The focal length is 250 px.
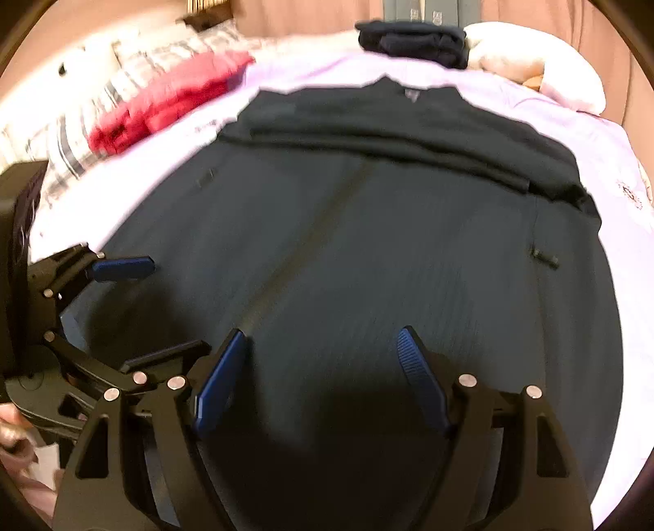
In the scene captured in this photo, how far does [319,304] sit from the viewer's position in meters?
0.127

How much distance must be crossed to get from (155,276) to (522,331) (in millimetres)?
242

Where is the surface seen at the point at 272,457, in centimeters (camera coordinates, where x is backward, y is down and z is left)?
(-8.4, 8.4, 2.3)

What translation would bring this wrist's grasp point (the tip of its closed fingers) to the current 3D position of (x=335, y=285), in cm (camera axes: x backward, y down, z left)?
(-0.4, -2.6, -0.5)

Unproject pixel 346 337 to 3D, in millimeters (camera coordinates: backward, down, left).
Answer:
(-114, 34, -10)

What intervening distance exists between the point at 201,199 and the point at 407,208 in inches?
7.16

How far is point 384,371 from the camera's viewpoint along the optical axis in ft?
0.338

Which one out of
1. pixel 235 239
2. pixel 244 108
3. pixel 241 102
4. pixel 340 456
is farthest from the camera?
pixel 241 102

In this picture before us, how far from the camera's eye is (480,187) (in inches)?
7.35

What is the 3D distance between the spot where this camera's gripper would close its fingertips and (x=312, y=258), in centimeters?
4.5

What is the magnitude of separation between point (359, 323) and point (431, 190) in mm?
130

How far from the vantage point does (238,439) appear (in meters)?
0.090

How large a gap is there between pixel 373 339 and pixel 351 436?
4.6 cm

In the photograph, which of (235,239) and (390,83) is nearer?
(235,239)

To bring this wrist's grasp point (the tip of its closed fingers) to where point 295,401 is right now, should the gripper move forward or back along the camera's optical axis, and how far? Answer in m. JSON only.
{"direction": "back", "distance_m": 0.030}

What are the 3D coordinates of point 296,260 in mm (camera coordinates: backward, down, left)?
(-147, -3, 16)

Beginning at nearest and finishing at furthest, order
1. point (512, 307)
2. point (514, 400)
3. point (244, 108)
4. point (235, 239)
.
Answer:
point (514, 400)
point (512, 307)
point (235, 239)
point (244, 108)

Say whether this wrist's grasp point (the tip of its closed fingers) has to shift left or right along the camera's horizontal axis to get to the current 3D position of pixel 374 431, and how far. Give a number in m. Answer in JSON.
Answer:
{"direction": "right", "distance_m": 0.020}

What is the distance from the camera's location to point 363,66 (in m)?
0.485

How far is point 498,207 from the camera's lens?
0.549ft

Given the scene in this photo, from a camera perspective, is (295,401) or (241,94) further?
(241,94)

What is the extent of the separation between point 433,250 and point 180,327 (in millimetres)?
158

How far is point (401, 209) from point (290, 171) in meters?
0.109

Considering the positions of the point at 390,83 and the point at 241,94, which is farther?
the point at 241,94

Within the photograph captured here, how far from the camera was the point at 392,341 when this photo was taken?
0.361 feet

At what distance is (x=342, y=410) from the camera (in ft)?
0.312

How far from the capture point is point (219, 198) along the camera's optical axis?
0.207 m
